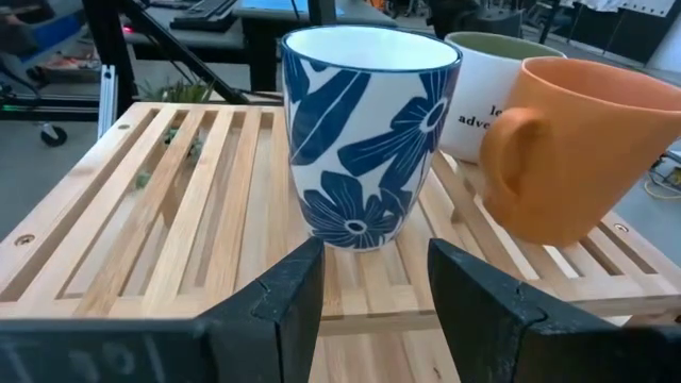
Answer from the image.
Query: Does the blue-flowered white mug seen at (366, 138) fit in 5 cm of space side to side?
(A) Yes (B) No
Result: (B) No
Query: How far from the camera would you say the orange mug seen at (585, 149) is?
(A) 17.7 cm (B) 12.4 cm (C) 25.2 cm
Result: (A) 17.7 cm
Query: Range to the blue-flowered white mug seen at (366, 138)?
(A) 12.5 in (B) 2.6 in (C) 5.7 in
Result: (C) 5.7 in
